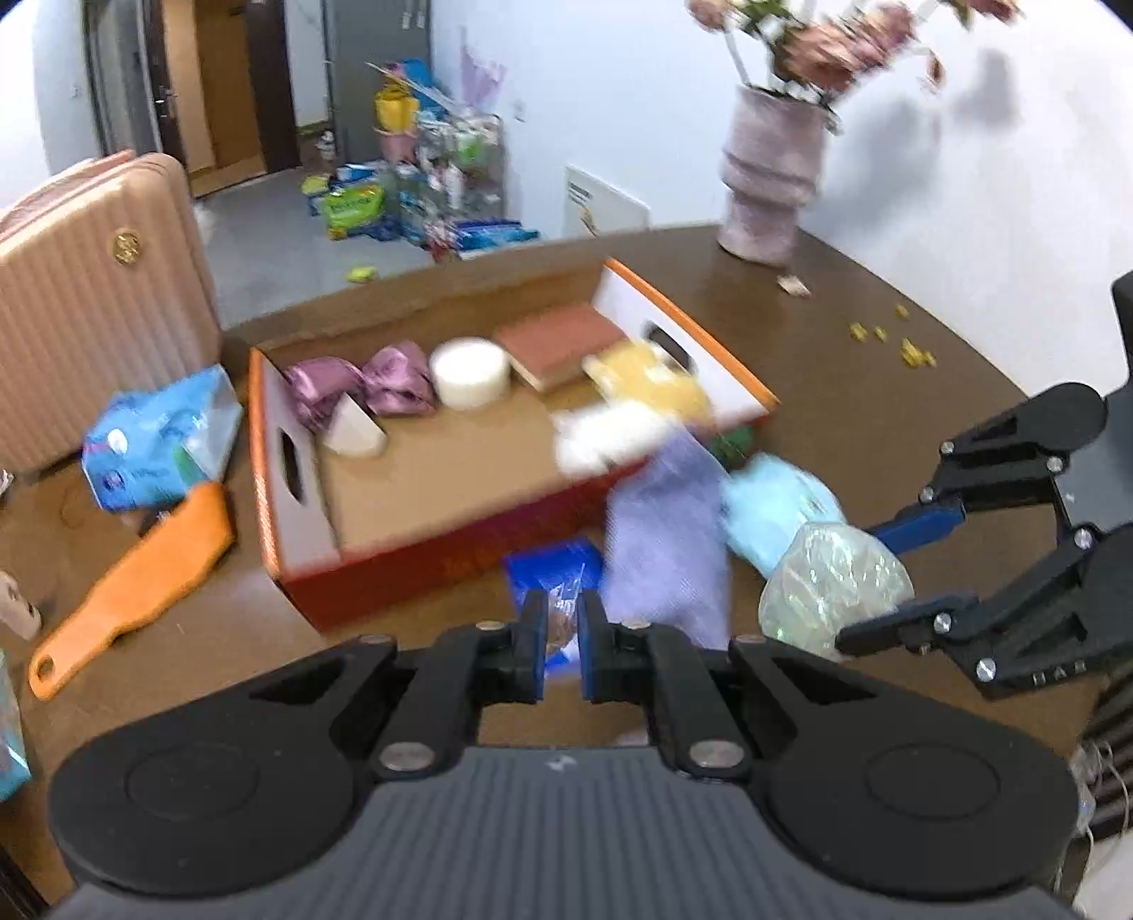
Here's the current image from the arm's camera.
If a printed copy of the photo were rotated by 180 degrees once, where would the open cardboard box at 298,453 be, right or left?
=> Right.
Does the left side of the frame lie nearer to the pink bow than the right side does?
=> Yes.
